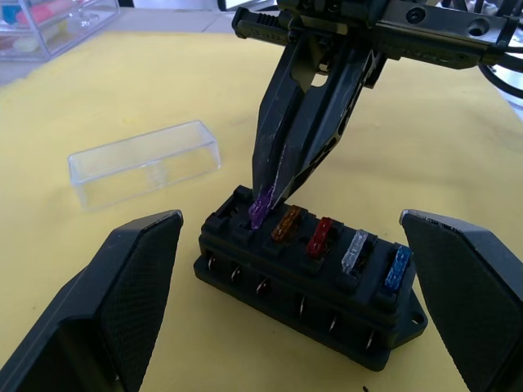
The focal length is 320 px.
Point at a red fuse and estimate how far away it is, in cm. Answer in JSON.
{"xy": [316, 245], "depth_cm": 14.0}
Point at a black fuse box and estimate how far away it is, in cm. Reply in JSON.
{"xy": [349, 310], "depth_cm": 13.1}
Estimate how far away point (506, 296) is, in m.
0.060
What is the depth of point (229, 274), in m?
0.162
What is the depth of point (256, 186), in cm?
14.7
